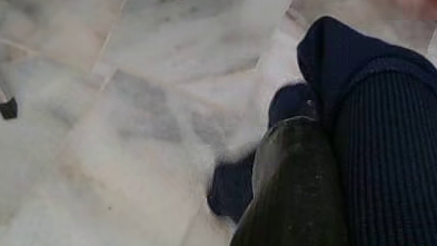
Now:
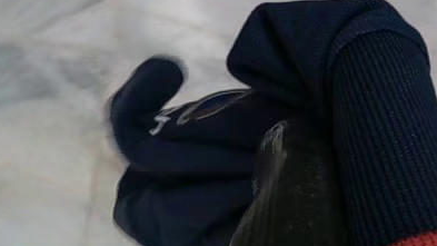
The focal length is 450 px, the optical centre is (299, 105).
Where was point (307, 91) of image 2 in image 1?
on the gripper
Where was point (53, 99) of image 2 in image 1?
[178, 144]
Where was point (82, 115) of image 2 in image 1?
[197, 166]
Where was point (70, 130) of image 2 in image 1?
[182, 177]
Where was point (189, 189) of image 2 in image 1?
moved
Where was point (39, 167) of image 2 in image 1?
[145, 202]
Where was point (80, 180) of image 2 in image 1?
[176, 226]
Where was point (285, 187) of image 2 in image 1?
on the gripper
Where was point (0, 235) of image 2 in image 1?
out of view
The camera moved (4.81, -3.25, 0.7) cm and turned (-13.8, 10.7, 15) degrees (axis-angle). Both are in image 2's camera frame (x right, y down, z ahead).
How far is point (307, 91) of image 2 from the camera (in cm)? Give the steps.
Match in image 1: it moves with the camera, so can't triangulate
Depth ≈ 8.7 cm
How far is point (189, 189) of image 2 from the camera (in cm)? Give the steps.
Match in image 1: it moved, so can't triangulate
Depth ≈ 13.1 cm
